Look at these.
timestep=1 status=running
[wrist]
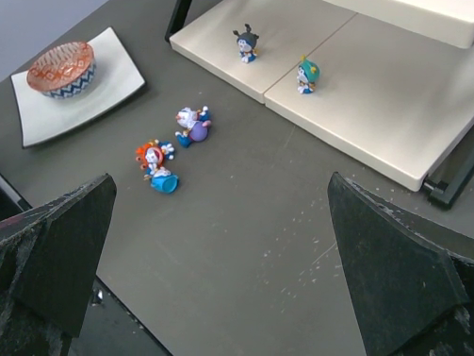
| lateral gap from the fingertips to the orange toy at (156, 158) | Left by 9.5 cm |
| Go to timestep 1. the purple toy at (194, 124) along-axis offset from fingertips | 25.7 cm |
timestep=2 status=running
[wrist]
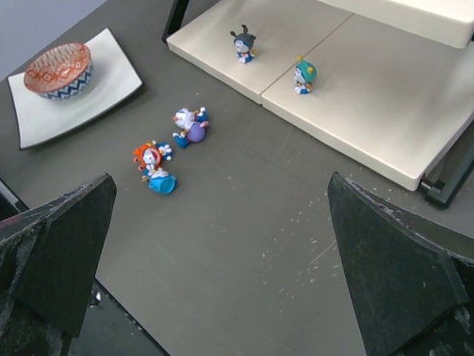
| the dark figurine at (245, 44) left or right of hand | Right |
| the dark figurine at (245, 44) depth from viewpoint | 54.0 cm |
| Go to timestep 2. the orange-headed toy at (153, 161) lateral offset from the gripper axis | Left by 9.8 cm |
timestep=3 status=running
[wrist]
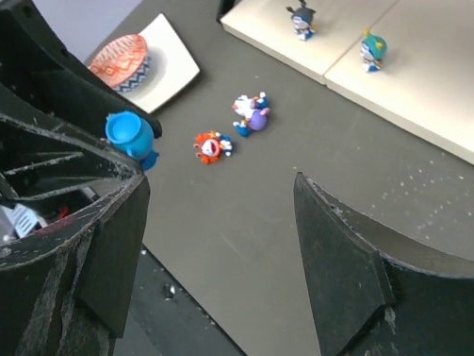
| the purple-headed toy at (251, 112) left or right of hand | Right |
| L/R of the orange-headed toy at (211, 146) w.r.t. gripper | Left |
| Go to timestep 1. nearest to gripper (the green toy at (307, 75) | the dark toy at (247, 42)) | The green toy |
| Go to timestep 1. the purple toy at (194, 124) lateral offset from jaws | Left by 4.4 cm |
